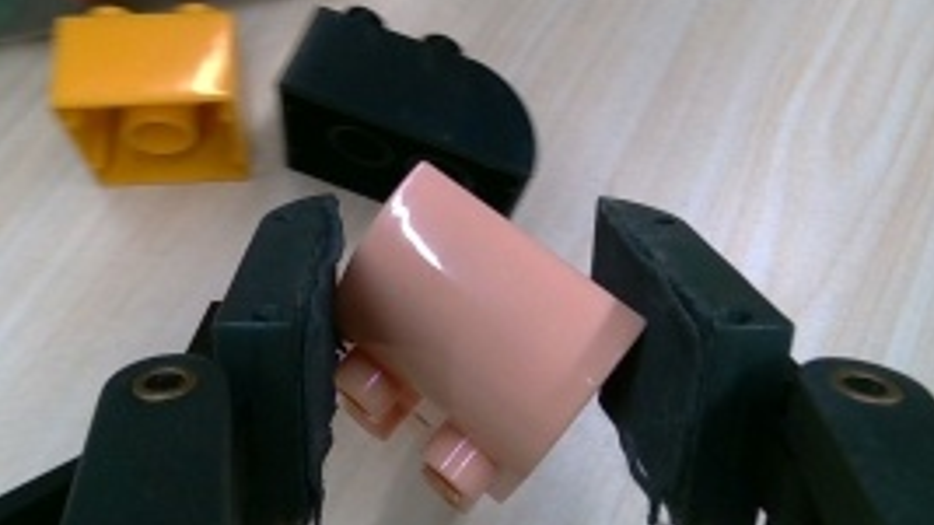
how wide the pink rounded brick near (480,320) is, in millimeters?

33 millimeters

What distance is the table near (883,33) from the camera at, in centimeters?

18.9 centimeters

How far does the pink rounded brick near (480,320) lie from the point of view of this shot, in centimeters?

9.0 centimeters

